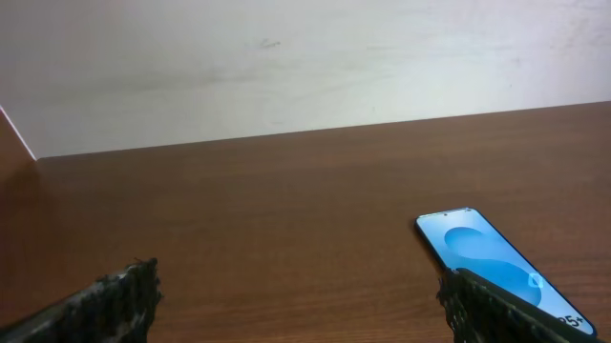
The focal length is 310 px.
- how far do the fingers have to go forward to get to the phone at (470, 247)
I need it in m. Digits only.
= 0.176
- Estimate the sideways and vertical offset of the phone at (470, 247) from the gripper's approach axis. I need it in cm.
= 16.6 to the right, 13.4 down
